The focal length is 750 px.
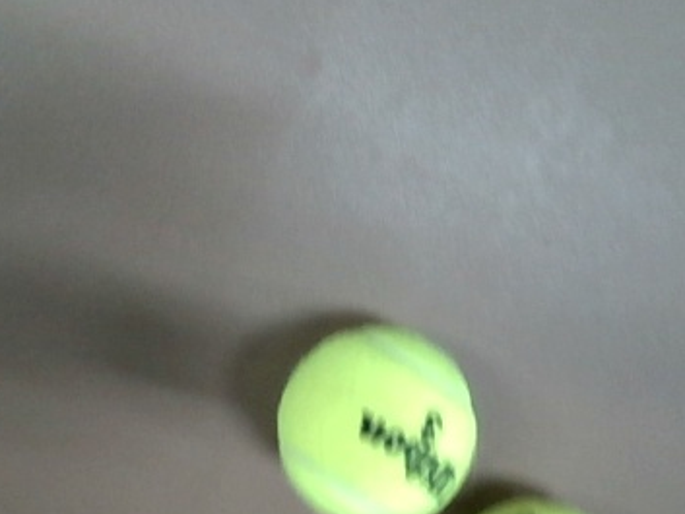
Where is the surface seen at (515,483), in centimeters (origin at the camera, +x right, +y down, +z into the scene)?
(6.9, 9.1, 29.6)

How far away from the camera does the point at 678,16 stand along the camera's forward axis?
0.270 m

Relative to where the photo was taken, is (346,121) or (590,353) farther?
(590,353)

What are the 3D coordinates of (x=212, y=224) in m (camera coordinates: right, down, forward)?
(-0.046, -0.011, 0.267)

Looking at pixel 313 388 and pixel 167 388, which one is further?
pixel 167 388

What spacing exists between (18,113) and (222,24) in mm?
75

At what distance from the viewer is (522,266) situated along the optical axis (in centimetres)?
28.0

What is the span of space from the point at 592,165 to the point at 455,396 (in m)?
0.101

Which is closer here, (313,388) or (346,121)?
(313,388)

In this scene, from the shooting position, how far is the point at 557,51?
0.268m

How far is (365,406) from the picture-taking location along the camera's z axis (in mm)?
225

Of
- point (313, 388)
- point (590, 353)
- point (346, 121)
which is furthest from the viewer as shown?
point (590, 353)

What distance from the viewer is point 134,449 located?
0.914ft

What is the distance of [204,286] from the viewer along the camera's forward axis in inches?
10.64

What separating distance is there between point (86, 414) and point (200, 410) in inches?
1.69

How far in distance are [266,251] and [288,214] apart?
1.5 centimetres

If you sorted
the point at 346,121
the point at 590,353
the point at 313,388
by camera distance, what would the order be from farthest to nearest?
the point at 590,353 > the point at 346,121 > the point at 313,388

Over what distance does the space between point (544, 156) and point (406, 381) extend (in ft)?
0.327

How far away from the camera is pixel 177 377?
0.902 feet

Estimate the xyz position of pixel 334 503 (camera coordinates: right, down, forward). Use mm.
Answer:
(-2, 78, 231)

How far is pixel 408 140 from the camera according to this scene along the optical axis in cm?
26.8

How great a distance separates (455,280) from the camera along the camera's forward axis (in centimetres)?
27.8

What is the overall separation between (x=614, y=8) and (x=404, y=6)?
7.2cm
